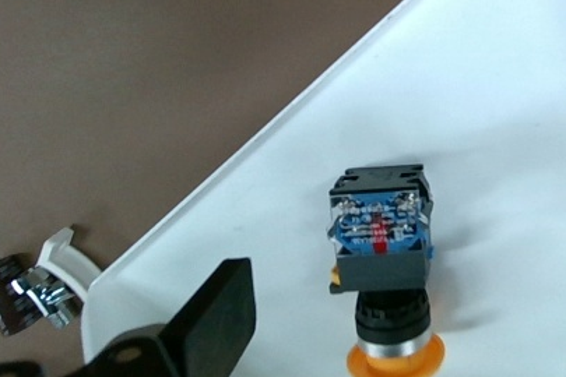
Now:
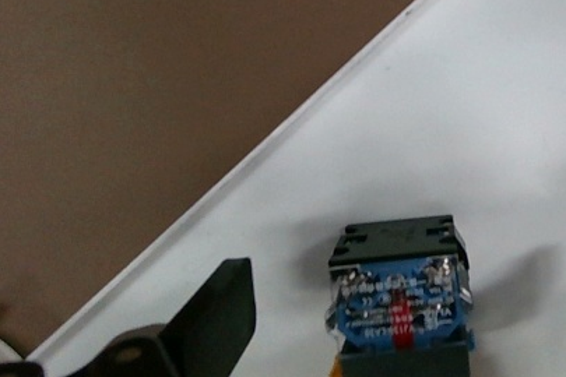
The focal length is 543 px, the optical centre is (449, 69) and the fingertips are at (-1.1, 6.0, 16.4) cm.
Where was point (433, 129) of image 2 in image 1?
[411, 99]
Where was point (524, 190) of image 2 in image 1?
[477, 146]
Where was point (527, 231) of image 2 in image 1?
[479, 176]
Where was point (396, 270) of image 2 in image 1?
[376, 199]
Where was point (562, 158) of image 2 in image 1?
[507, 124]
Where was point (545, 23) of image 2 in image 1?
[495, 25]
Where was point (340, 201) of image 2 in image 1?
[342, 150]
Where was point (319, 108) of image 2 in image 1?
[326, 83]
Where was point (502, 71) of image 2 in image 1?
[462, 60]
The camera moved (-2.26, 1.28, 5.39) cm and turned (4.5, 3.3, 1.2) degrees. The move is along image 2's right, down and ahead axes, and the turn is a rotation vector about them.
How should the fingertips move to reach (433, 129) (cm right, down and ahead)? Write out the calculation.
Match in image 1: (411, 99)
Lens distortion: small
Without the rotation = (411, 99) rotated by (-4.5, -3.3, -1.2) degrees = (380, 143)
Shift in x = 380 - 433 = -53 px
Pixels from centre = 380 - 449 = -69 px
Depth = (focal length * move right - pixels from centre * move ahead) / shift = (543 * (-2.26) - (-69) * 5.39) / (-53) = (-1227.18 - (-371.91)) / (-53) = -855.27 / (-53) = 16.1 cm
Right of the camera = (x - centre x) * depth / focal length = (433 - 449) * 16.1 / 543 = -0.5 cm
Down from the camera = (y - centre y) * depth / focal length = (129 - 69) * 16.1 / 543 = 1.8 cm
Offset = (right, down, depth) - fingertips = (-0.5, 1.8, 16.1) - (-1.1, 6.0, 16.4) = (0.6, -4.2, -0.3) cm
Would closing now pinch that exact spot? no
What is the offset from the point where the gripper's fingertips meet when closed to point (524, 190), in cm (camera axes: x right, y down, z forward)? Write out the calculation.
Match in image 1: (477, 146)
Lens distortion: small
Without the rotation = (477, 146) rotated by (-4.5, -3.3, -1.2) degrees = (448, 190)
Shift in x = 448 - 524 = -76 px
Pixels from centre = 448 - 449 = -1 px
Depth = (focal length * move right - pixels from centre * move ahead) / shift = (543 * (-2.26) - (-1) * 5.39) / (-76) = (-1227.18 - (-5.39)) / (-76) = -1221.79 / (-76) = 16.1 cm
Right of the camera = (x - centre x) * depth / focal length = (524 - 449) * 16.1 / 543 = 2.2 cm
Down from the camera = (y - centre y) * depth / focal length = (190 - 69) * 16.1 / 543 = 3.6 cm
Offset = (right, down, depth) - fingertips = (2.2, 3.6, 16.1) - (-1.1, 6.0, 16.4) = (3.3, -2.4, -0.3) cm
Would closing now pinch that exact spot? no
